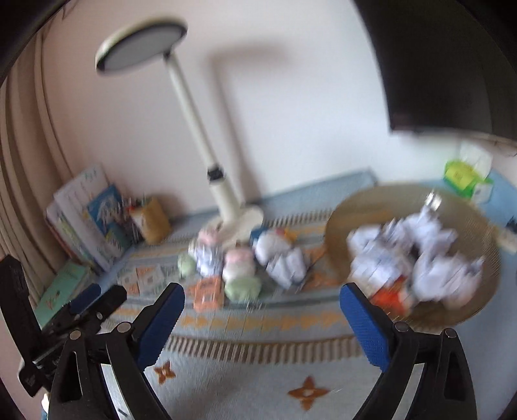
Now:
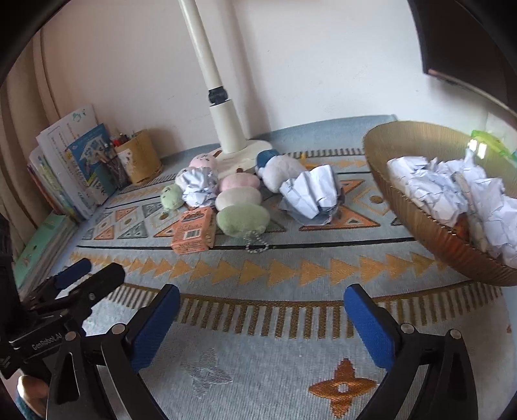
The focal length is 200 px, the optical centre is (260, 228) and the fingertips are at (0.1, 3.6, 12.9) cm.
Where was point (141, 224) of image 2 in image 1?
[162, 283]
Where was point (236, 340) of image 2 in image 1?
[243, 366]
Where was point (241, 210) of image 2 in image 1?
[241, 284]
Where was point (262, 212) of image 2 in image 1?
[255, 284]
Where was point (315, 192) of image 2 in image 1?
[289, 269]
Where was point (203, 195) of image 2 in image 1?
[212, 268]
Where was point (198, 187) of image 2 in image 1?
[209, 263]
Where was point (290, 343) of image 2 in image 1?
[275, 366]
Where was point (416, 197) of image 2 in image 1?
[355, 274]
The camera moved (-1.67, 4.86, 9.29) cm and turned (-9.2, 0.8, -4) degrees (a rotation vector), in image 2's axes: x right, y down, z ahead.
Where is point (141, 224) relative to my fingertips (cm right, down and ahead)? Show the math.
Same point in image 1: (162, 283)
Lens distortion: too large to triangulate
Depth ~ 29.2 cm
Right of the camera ~ -20.1 cm
Down from the camera ~ -0.7 cm
From the fingertips = (right, down, depth) - fingertips = (-20.1, -0.7, 29.2) - (0.1, 3.6, 12.9) = (-20.2, -4.3, 16.3) cm
Between the fingers? no
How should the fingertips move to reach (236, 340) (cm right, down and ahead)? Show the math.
Same point in image 1: (243, 366)
Lens distortion: too large to triangulate
Depth ~ 13.5 cm
Right of the camera ~ -1.8 cm
Down from the camera ~ 8.6 cm
From the fingertips = (right, down, depth) - fingertips = (-1.8, 8.6, 13.5) - (0.1, 3.6, 12.9) = (-1.9, 5.0, 0.6) cm
Between the fingers? no
